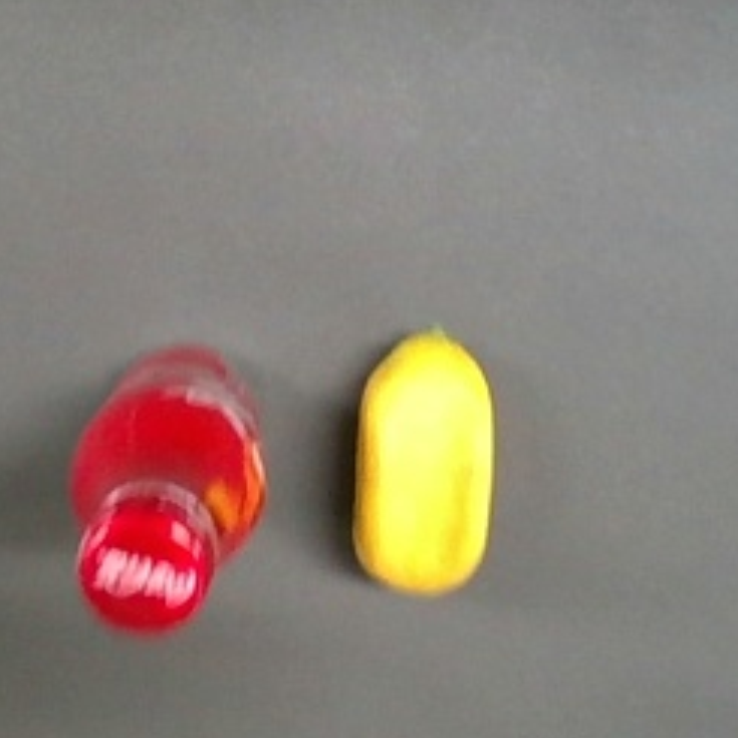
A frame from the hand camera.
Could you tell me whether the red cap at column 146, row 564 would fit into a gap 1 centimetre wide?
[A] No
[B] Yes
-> A
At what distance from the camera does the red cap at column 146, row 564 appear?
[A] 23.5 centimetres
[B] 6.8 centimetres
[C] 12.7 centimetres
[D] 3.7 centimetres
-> A
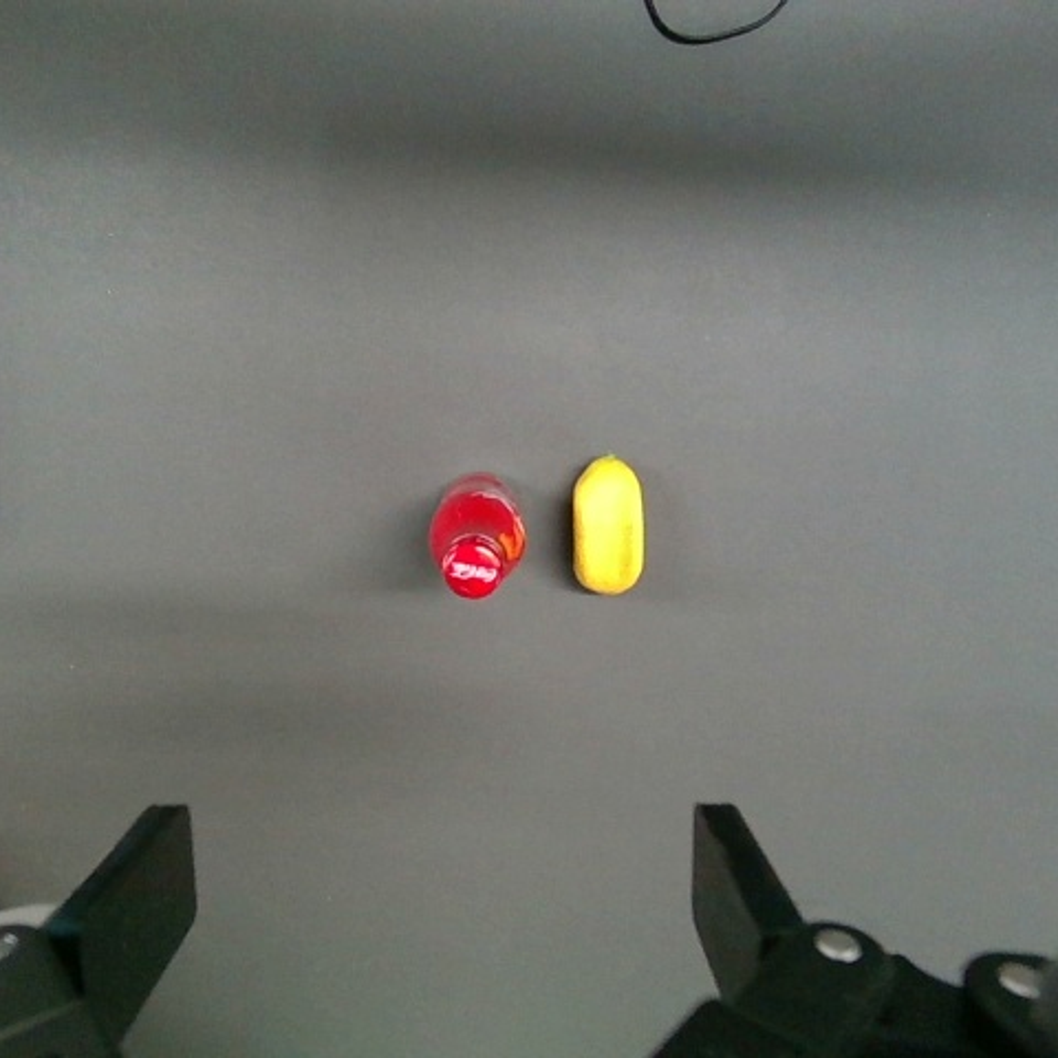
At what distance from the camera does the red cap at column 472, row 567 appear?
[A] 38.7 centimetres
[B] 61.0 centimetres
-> A
